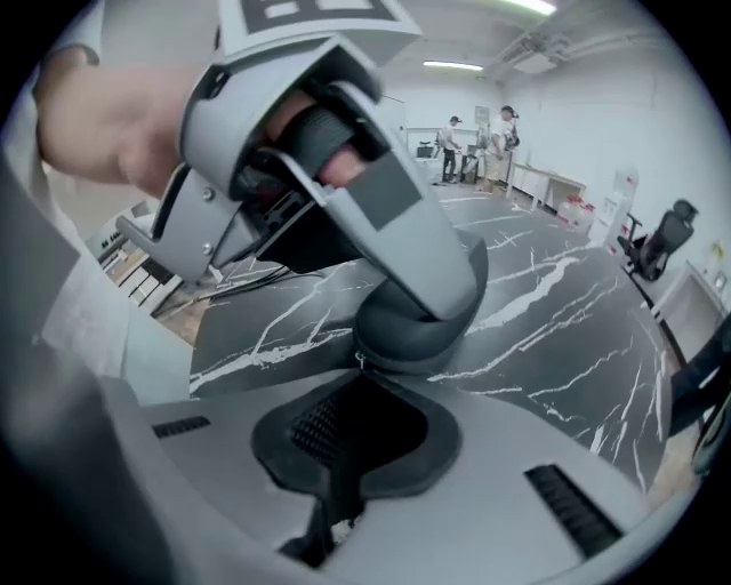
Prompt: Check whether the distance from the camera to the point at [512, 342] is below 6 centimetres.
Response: No.

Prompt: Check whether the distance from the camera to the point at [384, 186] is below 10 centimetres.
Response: Yes.

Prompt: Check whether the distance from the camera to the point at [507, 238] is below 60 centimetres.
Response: Yes.

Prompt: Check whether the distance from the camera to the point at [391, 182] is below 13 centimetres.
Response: Yes.

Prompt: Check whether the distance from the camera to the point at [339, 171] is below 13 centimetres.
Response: Yes.

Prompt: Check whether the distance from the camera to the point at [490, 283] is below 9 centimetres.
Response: No.

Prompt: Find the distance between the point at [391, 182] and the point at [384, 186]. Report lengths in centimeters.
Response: About 0.4 centimetres.

